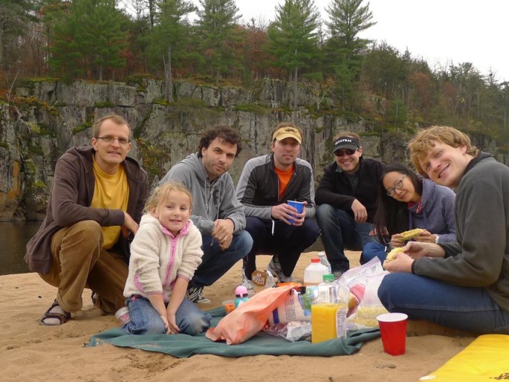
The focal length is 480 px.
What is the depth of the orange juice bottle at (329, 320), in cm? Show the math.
Edges: (325, 302), (325, 341)
Actual span ≈ 25.2 cm
Apparent span = 341 - 302 = 39 px
Distance = focal length * actual span / apparent span = 480 * 25.2 / 39 = 310.2 cm
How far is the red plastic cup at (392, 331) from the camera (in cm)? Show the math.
Edges: (392, 312), (392, 355)
Actual span ≈ 25.4 cm
Apparent span = 355 - 312 = 43 px
Distance = focal length * actual span / apparent span = 480 * 25.4 / 43 = 283.5 cm
